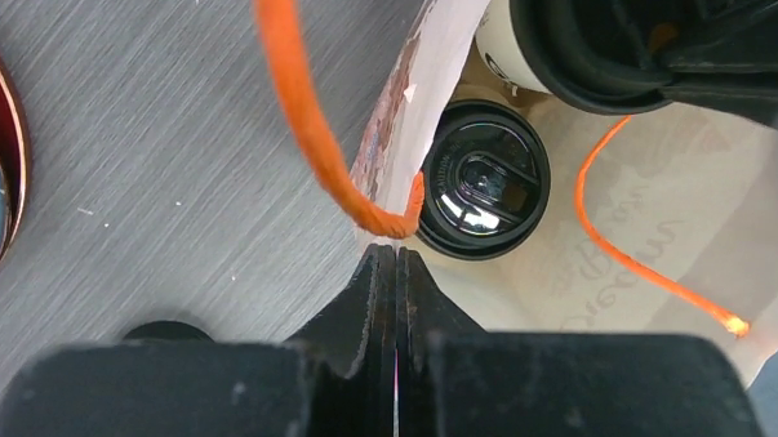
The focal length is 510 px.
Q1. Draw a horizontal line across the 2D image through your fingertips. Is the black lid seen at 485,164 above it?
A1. Yes.

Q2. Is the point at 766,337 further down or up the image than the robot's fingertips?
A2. Down.

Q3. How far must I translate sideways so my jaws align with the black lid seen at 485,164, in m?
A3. 0.047 m to the right.

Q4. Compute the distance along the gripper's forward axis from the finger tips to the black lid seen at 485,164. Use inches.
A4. Approximately 4.0 in.

